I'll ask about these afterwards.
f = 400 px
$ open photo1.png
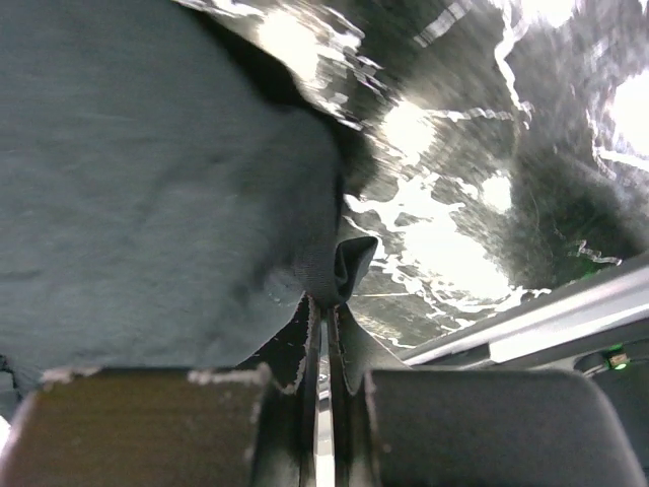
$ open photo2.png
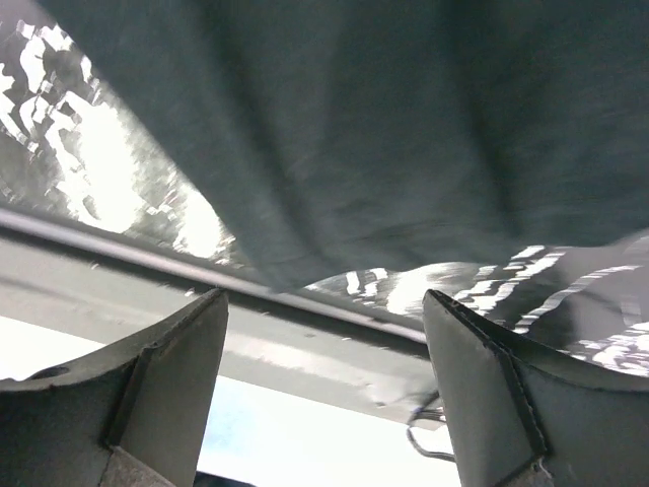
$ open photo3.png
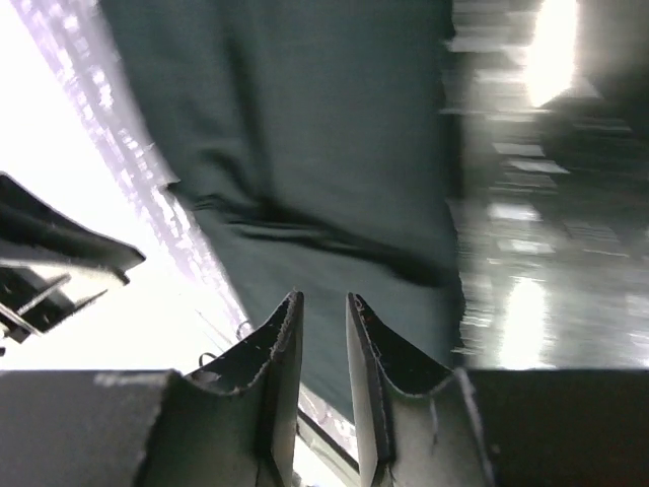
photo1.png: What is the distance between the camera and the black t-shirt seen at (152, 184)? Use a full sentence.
The distance from the camera to the black t-shirt seen at (152, 184) comes out to 6.6 in.
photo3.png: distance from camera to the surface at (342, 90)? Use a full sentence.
The z-distance from the camera to the surface at (342, 90) is 5.9 in.
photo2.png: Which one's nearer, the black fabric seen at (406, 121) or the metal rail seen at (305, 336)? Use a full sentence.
Of the black fabric seen at (406, 121) and the metal rail seen at (305, 336), nearest the camera position is the black fabric.
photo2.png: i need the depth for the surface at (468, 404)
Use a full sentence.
Seen from the camera, the surface at (468, 404) lies at a depth of 4.1 in.
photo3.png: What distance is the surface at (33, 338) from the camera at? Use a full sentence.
The depth at the surface at (33, 338) is 10.6 in.
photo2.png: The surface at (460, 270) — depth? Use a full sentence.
In camera coordinates, the surface at (460, 270) has a depth of 8.1 in.
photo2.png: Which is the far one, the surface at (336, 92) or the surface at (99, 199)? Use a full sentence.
Between the surface at (336, 92) and the surface at (99, 199), the greater distance from the camera belongs to the surface at (99, 199).
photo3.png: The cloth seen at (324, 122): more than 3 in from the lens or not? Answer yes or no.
Yes.
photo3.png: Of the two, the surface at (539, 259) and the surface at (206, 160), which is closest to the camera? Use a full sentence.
Between the surface at (539, 259) and the surface at (206, 160), the one that comes first in depth is the surface at (539, 259).
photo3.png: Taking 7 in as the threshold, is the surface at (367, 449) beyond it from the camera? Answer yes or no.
No.
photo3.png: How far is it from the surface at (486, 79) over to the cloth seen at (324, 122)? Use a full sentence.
distance from the surface at (486, 79) to the cloth seen at (324, 122) is roughly 3.0 in
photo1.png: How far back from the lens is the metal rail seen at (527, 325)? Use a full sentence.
The range from the camera to the metal rail seen at (527, 325) is 9.6 in.
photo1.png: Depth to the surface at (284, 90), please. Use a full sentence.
Seen from the camera, the surface at (284, 90) lies at a depth of 5.0 in.
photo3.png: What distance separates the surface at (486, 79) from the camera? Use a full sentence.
The distance between the lens and the surface at (486, 79) is 4.3 in.
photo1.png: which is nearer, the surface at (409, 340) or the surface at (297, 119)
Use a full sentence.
Between the surface at (409, 340) and the surface at (297, 119), the one more in the foreground is the surface at (297, 119).
